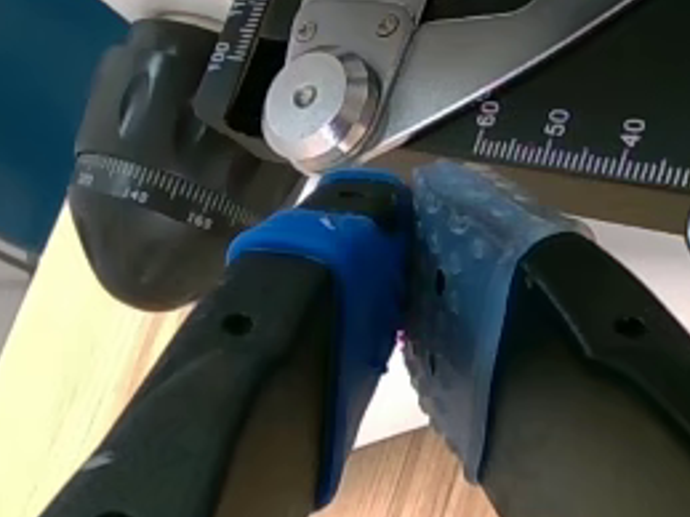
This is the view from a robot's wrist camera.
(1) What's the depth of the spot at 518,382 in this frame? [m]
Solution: 0.11
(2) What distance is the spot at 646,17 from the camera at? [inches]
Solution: 5
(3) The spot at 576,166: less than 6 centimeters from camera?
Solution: No
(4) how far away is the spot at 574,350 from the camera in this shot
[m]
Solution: 0.09
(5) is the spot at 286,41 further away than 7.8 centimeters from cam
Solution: Yes
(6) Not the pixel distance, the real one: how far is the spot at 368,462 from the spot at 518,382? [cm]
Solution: 23
